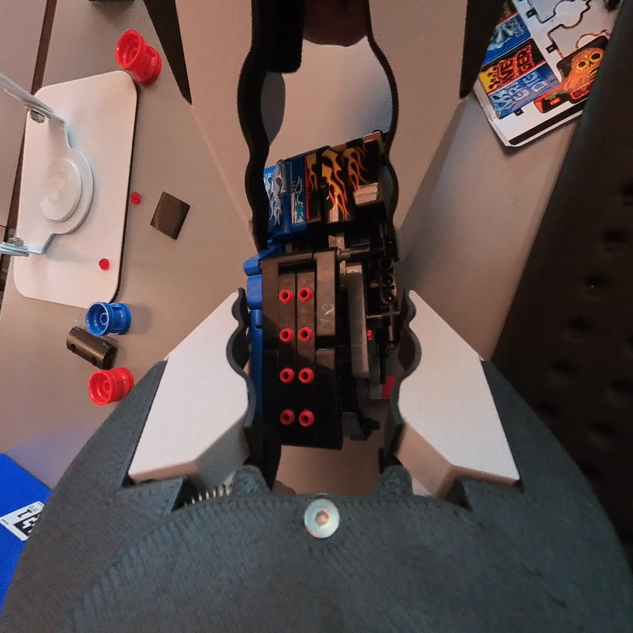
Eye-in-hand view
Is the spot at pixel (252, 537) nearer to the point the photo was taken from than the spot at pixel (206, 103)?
yes
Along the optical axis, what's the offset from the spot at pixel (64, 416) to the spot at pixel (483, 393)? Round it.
-23 centimetres
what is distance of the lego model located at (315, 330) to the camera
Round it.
11 centimetres
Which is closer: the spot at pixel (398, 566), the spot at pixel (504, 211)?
the spot at pixel (398, 566)
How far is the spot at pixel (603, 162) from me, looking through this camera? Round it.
13 centimetres
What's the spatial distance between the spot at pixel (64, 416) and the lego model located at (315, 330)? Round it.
34 centimetres
